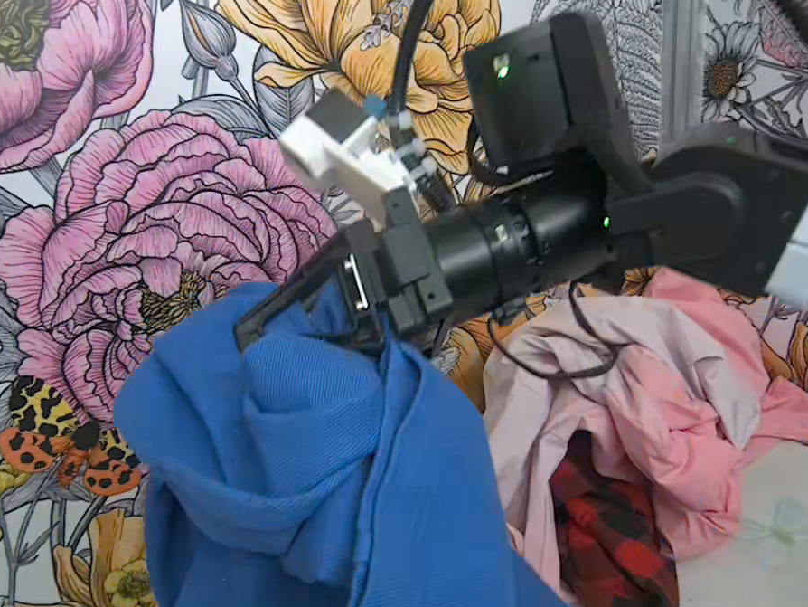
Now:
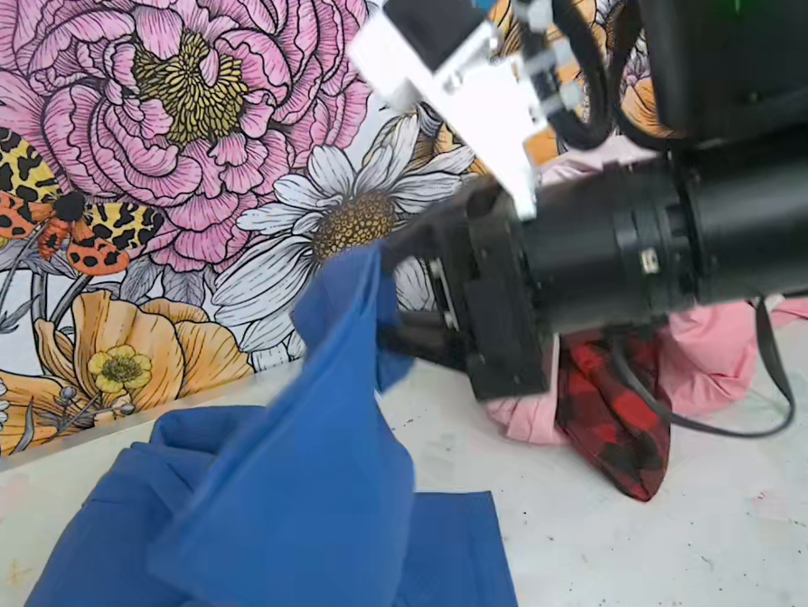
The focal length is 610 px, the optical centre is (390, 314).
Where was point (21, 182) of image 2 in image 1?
[43, 420]
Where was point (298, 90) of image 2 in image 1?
hidden
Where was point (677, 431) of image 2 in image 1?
[683, 576]
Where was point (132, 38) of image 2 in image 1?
[139, 285]
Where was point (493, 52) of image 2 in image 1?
moved
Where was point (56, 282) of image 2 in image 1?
[74, 507]
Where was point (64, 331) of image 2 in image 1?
[81, 554]
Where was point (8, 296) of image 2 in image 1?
[29, 527]
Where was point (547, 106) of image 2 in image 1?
moved
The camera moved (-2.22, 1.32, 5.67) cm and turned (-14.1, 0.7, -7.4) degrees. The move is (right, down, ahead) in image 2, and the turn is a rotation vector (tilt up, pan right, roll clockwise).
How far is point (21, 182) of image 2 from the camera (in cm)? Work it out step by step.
In image 1: (43, 420)
Lens distortion: small, but non-square pixels can throw off triangulation
Estimated depth ~ 52.2 cm
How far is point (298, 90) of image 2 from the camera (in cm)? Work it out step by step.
In image 1: hidden, so can't triangulate
Estimated depth ~ 59.2 cm
